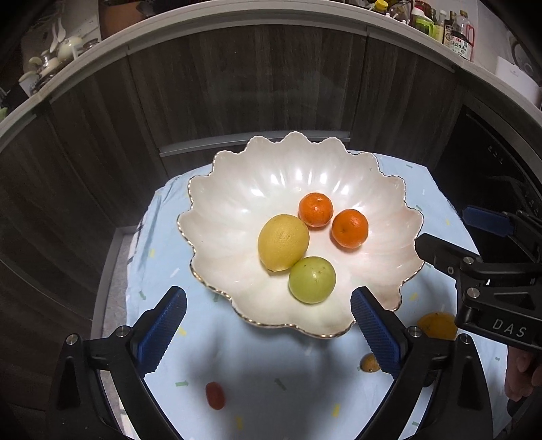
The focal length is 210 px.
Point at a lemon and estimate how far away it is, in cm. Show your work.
Position in the image: (283, 239)
Opposite edges: (262, 262), (302, 221)
Span in the image = sqrt((302 - 262)^2 + (262 - 221)^2) = 57 px
Physical span: about 6.0 cm
Depth = focal length * physical span / span in the image = 210 * 6.0 / 57 = 22.1 cm
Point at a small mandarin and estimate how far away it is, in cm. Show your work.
Position in the image: (315, 210)
Opposite edges: (303, 197), (328, 222)
Span in the image = sqrt((328 - 303)^2 + (222 - 197)^2) = 35 px
Physical span: about 4.4 cm
Depth = focal length * physical span / span in the image = 210 * 4.4 / 35 = 26.4 cm
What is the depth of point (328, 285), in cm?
19.0
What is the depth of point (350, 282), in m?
0.224
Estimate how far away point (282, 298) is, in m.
0.212
